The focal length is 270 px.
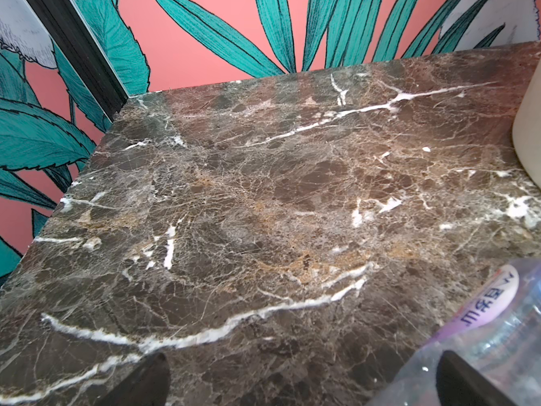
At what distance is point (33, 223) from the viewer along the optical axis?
0.329 m

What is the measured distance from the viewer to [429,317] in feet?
0.490

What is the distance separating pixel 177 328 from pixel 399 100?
0.948 ft

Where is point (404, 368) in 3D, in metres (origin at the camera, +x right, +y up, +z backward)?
(0.062, -0.071, -0.117)

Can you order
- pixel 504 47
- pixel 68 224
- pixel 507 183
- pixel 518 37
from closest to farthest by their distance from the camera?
pixel 507 183
pixel 68 224
pixel 504 47
pixel 518 37

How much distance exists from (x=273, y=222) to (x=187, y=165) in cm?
12.0

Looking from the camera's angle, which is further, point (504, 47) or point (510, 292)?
point (504, 47)

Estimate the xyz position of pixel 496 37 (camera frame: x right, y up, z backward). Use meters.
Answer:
(0.313, 0.213, -0.347)

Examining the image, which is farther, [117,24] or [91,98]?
[91,98]

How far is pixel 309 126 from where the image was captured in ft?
0.943

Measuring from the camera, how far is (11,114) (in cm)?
32.0

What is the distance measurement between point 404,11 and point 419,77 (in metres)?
0.100

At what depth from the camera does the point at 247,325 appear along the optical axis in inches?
6.76

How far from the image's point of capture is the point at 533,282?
0.369 feet

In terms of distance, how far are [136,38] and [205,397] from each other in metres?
0.415

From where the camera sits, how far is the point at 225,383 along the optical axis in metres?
0.154

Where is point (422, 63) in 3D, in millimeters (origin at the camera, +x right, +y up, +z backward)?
(190, 162, -324)

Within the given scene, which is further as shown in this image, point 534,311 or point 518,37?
point 518,37

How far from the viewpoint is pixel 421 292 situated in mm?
159

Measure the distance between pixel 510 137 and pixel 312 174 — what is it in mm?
180

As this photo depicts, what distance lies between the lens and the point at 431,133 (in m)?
0.245

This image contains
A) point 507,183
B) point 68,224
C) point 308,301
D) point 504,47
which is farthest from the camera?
point 504,47

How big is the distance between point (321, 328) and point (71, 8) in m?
0.449
